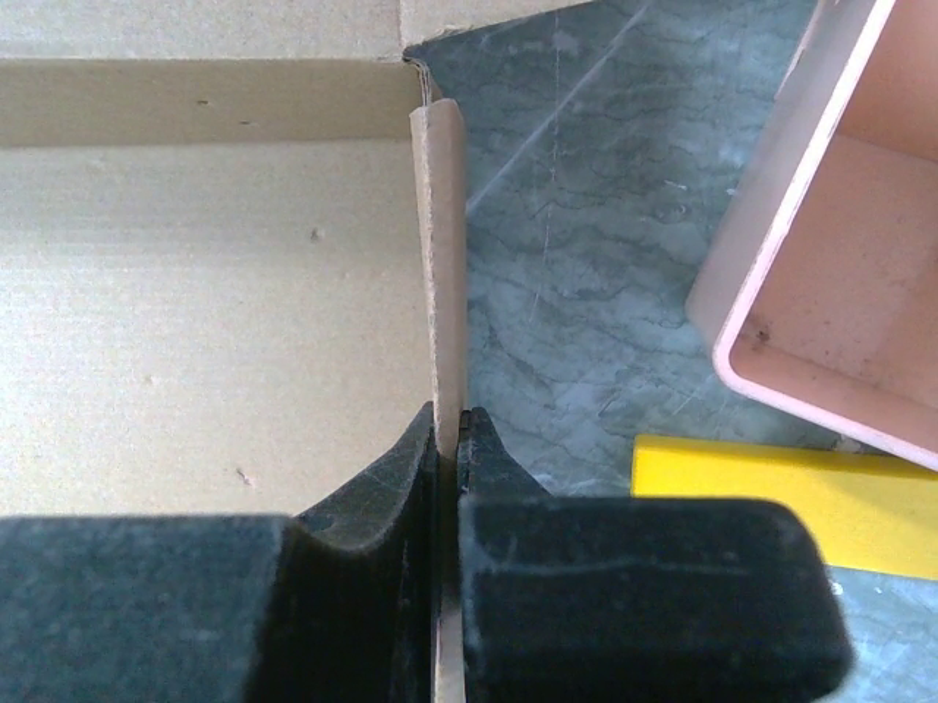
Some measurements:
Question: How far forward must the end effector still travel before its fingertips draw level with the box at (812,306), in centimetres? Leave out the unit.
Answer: 2.7

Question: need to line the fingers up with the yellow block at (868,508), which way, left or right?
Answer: right

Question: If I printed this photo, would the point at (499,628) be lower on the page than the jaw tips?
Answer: yes

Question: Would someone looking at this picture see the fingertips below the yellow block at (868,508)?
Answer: no

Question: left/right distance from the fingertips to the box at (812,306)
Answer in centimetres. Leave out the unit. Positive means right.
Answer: 9.5

